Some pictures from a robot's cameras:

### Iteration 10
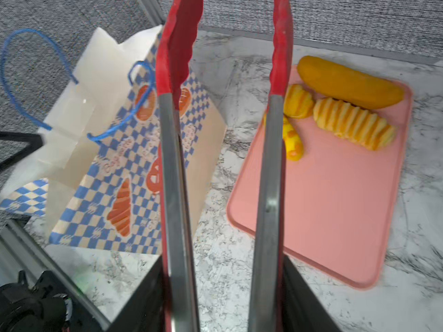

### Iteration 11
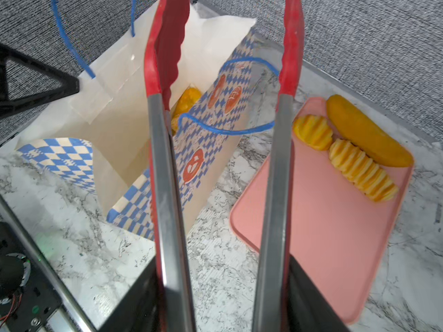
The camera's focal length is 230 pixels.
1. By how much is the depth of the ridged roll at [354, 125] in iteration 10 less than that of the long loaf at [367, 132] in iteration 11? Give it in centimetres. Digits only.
6.5
